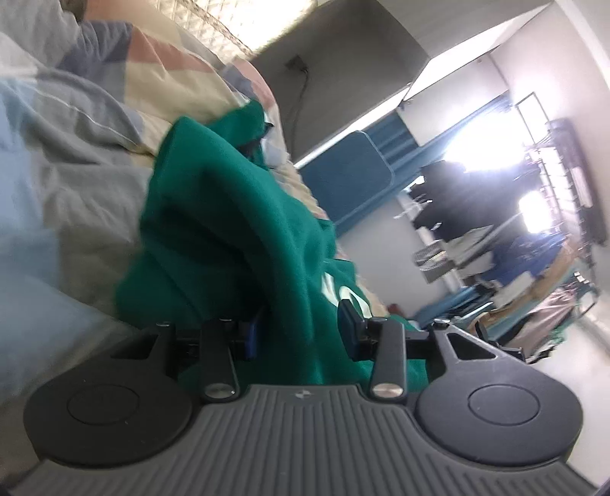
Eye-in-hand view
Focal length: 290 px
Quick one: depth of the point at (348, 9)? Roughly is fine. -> 117 centimetres
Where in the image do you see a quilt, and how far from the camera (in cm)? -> (76, 160), 22 centimetres
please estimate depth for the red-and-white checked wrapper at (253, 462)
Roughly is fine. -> I can't see the red-and-white checked wrapper here.
